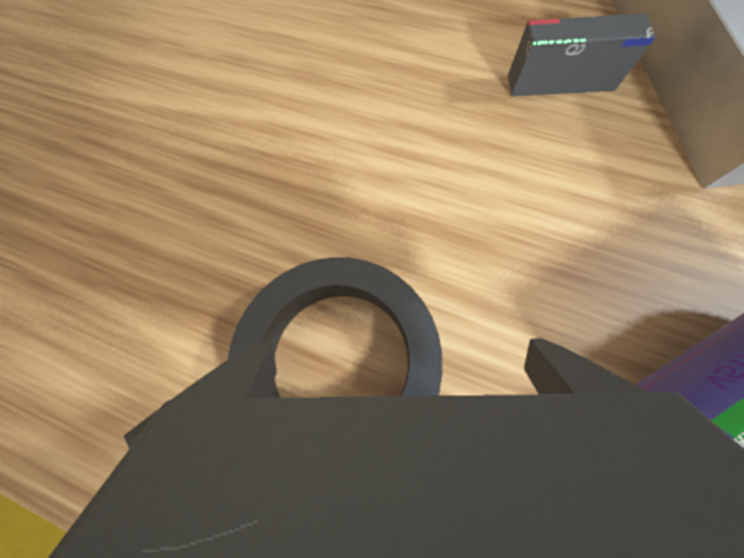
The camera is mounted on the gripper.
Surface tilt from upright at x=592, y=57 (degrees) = 0°
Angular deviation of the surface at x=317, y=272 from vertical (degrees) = 90°
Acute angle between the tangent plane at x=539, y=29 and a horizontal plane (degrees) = 1°
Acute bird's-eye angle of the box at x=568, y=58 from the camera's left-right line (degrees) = 0°
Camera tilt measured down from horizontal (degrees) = 72°
